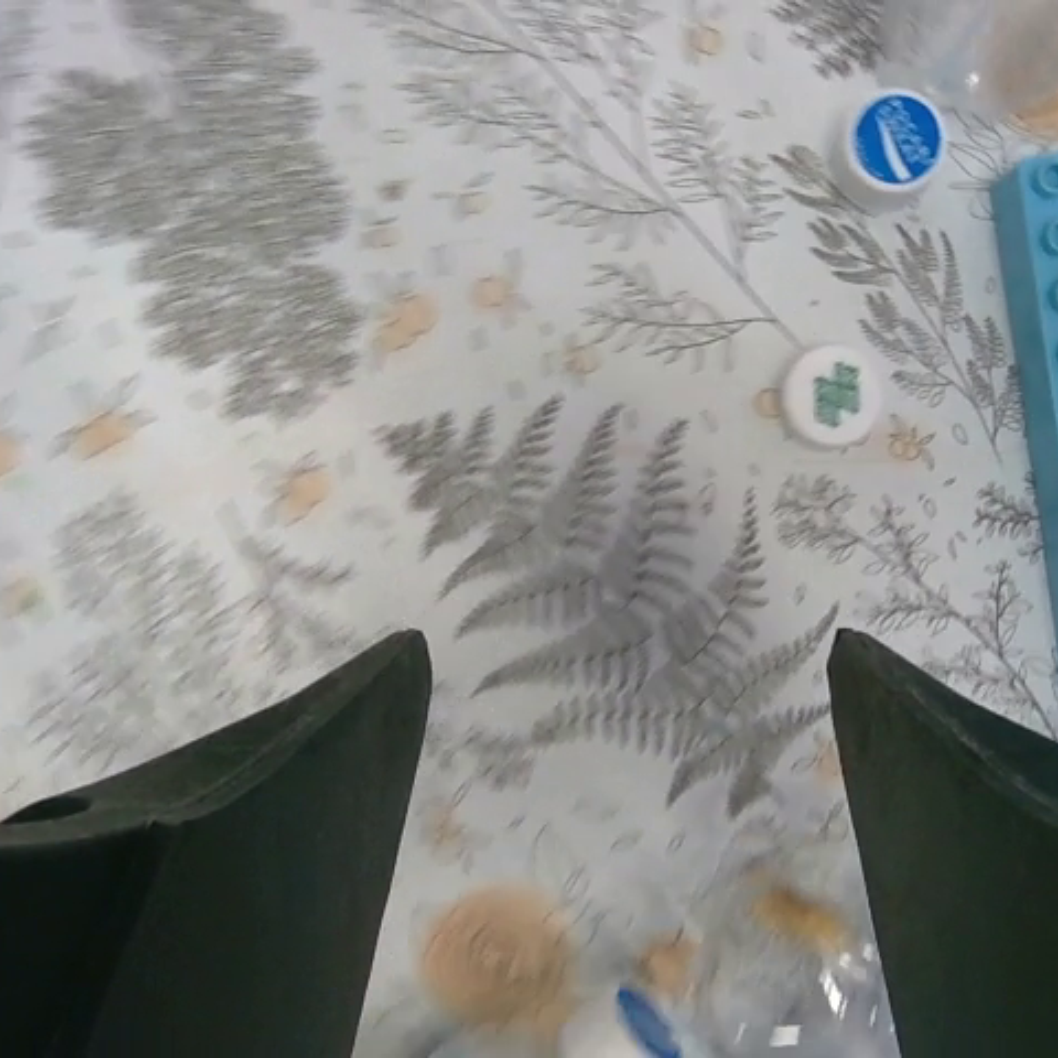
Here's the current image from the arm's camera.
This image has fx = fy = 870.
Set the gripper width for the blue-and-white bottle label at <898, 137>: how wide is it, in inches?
0.9 in
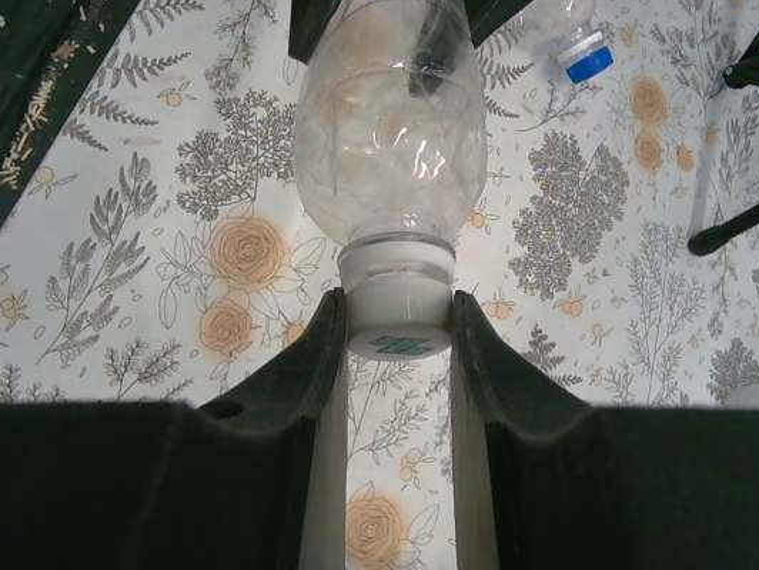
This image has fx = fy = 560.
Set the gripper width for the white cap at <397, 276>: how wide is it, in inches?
1.0 in
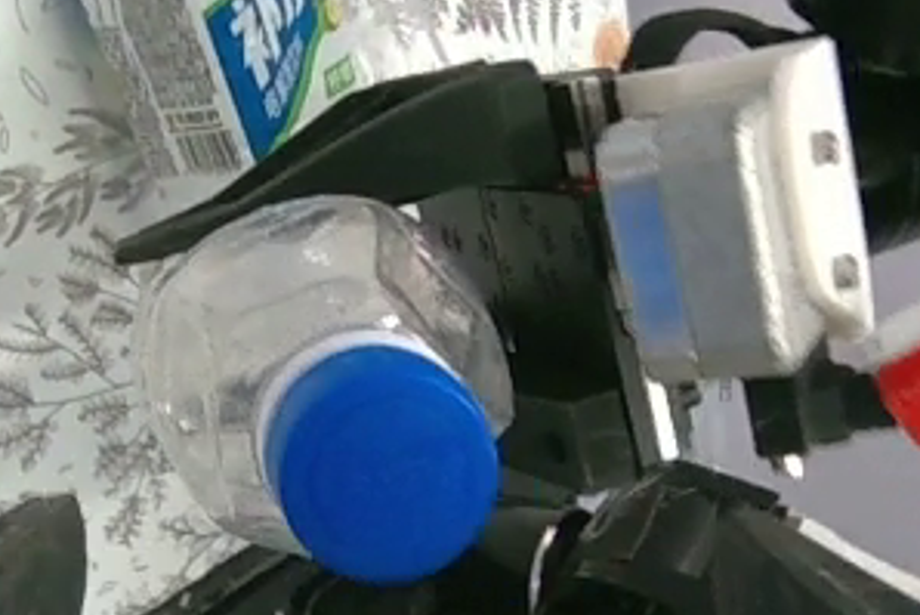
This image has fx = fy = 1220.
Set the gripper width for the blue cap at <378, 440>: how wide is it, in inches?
1.1 in
